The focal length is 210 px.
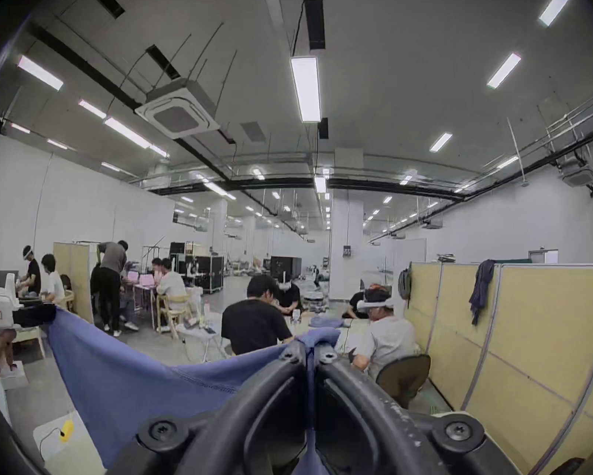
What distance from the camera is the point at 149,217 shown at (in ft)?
17.210

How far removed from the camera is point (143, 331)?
2707 mm

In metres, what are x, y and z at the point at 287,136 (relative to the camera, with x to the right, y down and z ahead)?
(-0.333, -3.229, 6.256)

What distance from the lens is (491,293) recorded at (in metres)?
1.093

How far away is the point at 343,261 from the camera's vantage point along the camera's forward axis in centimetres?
644.8

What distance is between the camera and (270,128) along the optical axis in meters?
5.897

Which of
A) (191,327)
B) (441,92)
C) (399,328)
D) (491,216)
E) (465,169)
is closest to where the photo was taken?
(399,328)

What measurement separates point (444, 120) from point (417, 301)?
16.444ft

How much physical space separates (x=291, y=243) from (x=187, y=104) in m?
6.410

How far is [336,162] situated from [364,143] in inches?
46.42

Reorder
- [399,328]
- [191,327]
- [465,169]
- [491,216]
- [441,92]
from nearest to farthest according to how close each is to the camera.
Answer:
[399,328], [191,327], [441,92], [491,216], [465,169]

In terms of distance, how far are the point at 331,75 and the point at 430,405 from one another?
18.828 feet

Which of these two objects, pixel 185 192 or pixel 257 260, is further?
pixel 257 260

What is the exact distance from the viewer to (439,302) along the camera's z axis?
1906 millimetres

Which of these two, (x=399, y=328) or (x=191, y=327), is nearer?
(x=399, y=328)

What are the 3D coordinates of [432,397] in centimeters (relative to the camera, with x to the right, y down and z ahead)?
(136.3, 162.1, 139.4)

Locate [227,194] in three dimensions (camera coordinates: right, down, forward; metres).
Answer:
(-2.444, -1.520, 7.084)

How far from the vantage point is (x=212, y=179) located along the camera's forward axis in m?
6.833

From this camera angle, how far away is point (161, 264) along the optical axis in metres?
3.044

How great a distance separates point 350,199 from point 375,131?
2351mm

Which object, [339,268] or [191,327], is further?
[339,268]

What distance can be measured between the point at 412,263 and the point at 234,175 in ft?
19.512

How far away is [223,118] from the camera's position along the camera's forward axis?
5.380m
